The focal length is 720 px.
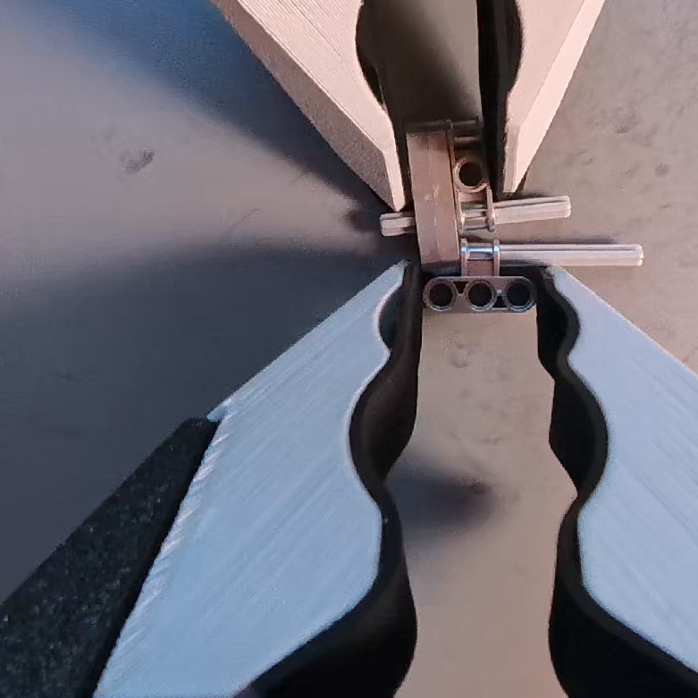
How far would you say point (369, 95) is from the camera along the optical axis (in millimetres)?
120

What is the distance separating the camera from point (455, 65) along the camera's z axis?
14.9 centimetres

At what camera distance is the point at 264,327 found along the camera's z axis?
0.527 ft

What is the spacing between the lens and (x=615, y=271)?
0.488ft

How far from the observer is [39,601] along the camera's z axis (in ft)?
0.26

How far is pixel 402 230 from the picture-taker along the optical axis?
0.15 meters

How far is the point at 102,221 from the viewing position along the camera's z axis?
0.535 feet
